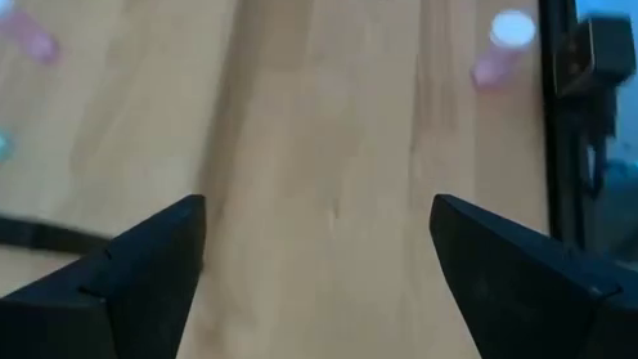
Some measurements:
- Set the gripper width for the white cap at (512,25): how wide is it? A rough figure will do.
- About 3 centimetres.
